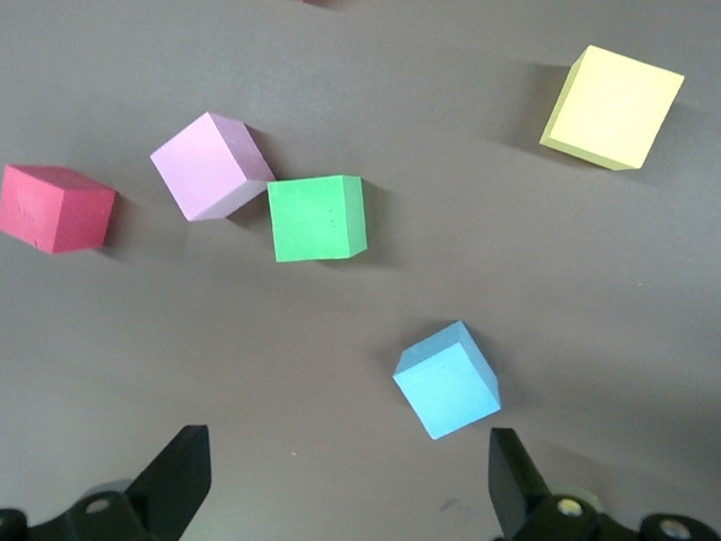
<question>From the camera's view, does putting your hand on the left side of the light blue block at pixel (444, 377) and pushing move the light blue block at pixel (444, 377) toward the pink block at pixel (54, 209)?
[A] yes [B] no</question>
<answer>B</answer>
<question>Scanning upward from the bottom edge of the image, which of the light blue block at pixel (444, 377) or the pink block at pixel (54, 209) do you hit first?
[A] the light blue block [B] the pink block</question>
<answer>A</answer>
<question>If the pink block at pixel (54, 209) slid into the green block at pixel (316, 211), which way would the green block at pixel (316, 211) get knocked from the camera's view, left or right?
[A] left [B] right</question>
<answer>B</answer>
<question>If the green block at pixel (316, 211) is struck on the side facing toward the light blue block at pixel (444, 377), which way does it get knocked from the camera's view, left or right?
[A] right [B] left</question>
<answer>B</answer>
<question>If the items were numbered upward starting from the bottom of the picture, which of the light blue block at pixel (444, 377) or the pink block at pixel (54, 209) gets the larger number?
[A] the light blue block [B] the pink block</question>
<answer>B</answer>
